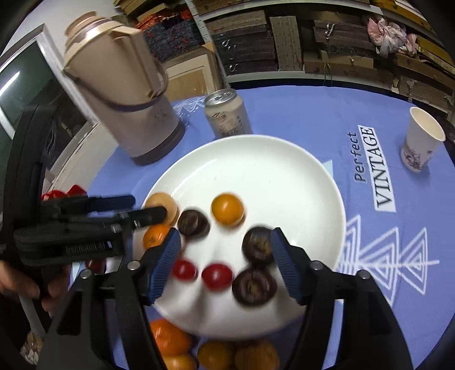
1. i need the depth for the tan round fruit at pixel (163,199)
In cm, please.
Around 22.8 centimeters.
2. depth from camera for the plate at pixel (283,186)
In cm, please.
Depth: 21.6 centimeters.
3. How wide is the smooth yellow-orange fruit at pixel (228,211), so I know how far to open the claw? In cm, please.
3.8 centimeters or so.
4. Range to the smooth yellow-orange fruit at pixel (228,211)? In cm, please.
I'd say 18.7 centimeters.
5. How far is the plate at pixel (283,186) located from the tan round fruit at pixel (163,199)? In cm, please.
It comes to 16.0 centimeters.
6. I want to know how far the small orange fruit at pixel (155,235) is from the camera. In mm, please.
The small orange fruit at pixel (155,235) sits about 185 millimeters away.
